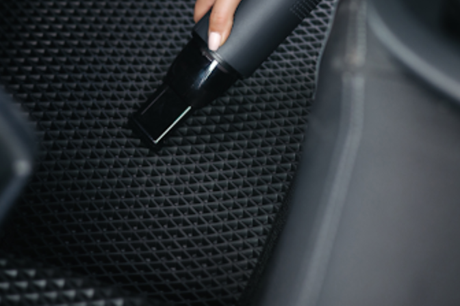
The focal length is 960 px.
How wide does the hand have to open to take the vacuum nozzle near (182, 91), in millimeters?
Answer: 49 mm
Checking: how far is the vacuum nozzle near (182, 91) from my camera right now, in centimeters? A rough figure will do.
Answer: 98 cm
